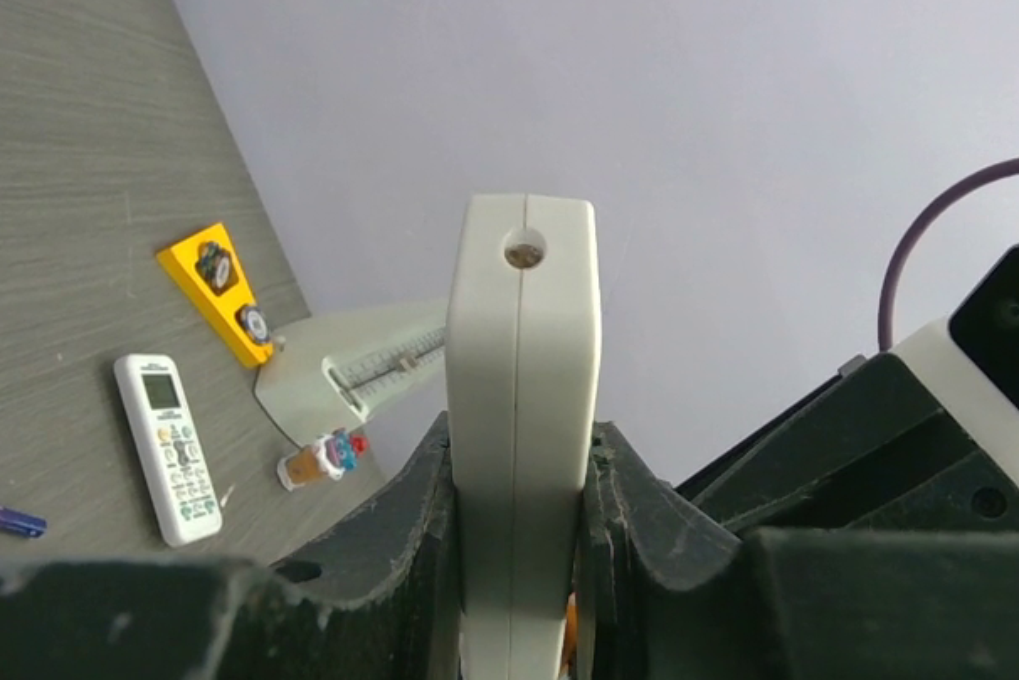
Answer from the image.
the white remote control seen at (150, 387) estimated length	5.1 in
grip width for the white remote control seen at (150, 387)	1.7 in
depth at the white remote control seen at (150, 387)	19.3 in
